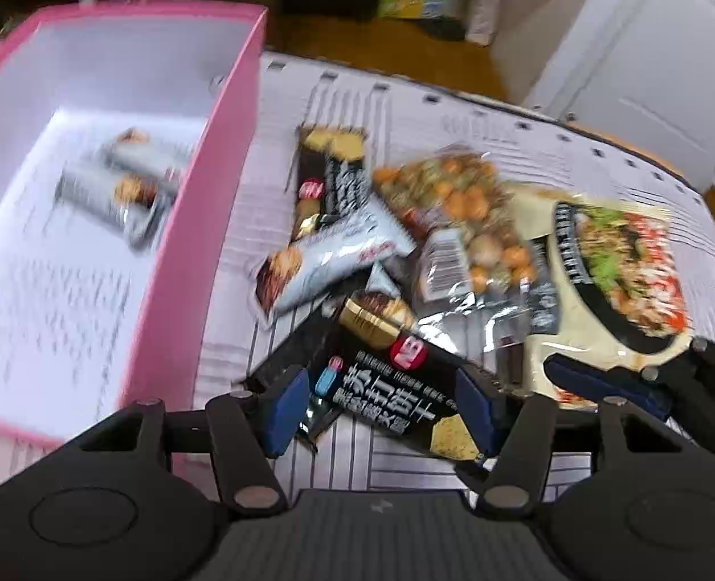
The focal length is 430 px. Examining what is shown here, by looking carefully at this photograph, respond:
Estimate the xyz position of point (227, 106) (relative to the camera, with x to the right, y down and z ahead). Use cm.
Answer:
(-6.9, -9.6, 20.2)

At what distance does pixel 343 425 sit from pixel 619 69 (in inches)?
53.34

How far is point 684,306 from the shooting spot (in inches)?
9.20

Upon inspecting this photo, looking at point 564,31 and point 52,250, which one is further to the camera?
point 564,31

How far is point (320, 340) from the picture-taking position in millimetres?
239

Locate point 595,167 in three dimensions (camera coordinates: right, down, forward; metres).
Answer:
(0.274, -0.142, 0.423)

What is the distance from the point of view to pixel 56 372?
0.674 feet

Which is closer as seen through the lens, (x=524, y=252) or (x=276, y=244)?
(x=524, y=252)

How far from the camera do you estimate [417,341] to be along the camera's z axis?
209mm

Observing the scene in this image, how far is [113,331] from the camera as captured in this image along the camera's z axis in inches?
8.98

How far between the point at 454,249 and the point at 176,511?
0.22 metres

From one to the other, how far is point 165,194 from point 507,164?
305mm

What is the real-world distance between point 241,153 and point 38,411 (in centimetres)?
22.2

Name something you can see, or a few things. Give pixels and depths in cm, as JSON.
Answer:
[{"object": "silver bar pack", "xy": [329, 260], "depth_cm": 24.9}, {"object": "striped tablecloth", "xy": [431, 111], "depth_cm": 40.2}, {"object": "cream noodle packet", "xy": [613, 277], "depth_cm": 24.0}, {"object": "pink box", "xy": [186, 242], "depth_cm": 17.4}, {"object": "black cracker pack", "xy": [391, 391], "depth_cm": 21.4}]

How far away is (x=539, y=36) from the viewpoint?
43.44 inches

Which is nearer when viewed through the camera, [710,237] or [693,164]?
[710,237]

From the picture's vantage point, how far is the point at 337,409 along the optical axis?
22.9 centimetres

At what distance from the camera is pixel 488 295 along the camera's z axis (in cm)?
24.3
